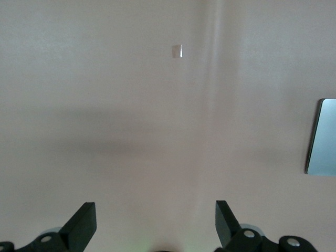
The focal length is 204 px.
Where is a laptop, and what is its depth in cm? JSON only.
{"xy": [323, 137], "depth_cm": 53.3}
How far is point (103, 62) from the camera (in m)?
0.505
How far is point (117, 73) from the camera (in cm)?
51.1
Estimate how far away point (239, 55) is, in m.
0.491
